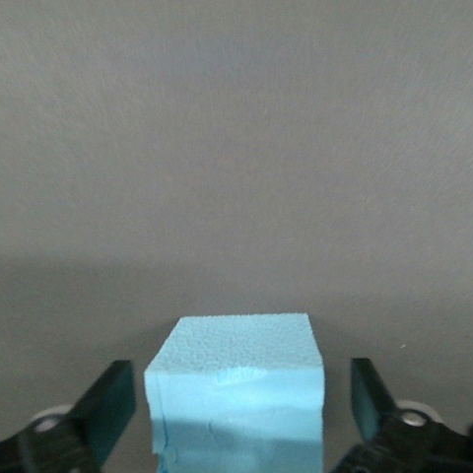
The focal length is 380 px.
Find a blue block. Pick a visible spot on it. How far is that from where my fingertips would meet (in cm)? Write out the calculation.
Where the fingertips would meet: pixel (244, 385), depth ≈ 16.4 cm
Blue block: pixel (236, 381), depth ≈ 12.1 cm
Ahead = object depth - fingertip depth = 12.1 - 16.4 = -4.3 cm
Right of the fingertips ≈ 0.0 cm
Down from the fingertips ≈ -1.7 cm
Distance = sqrt(ahead^2 + right^2 + down^2) = sqrt((-4.3)^2 + 0.0^2 + (-1.7)^2) = 4.6 cm
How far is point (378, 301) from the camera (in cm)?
16.8
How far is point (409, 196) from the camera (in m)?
0.16
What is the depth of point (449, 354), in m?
0.17
